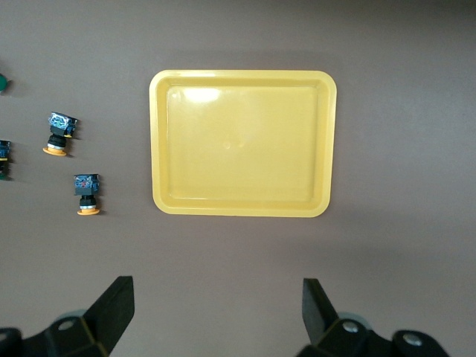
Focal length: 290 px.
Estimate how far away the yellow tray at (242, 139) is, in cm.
53.1
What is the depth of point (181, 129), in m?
0.553
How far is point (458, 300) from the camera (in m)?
0.578
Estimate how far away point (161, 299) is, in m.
0.611
